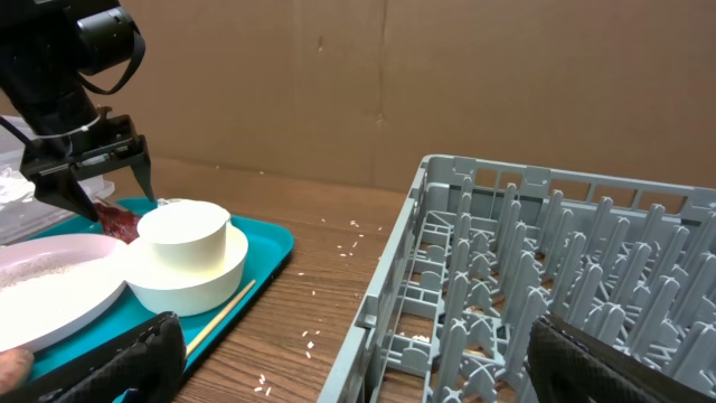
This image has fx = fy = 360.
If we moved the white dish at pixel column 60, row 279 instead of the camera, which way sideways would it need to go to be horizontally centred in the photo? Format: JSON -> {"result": "right"}
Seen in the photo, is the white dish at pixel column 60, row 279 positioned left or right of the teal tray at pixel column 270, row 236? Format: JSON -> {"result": "left"}
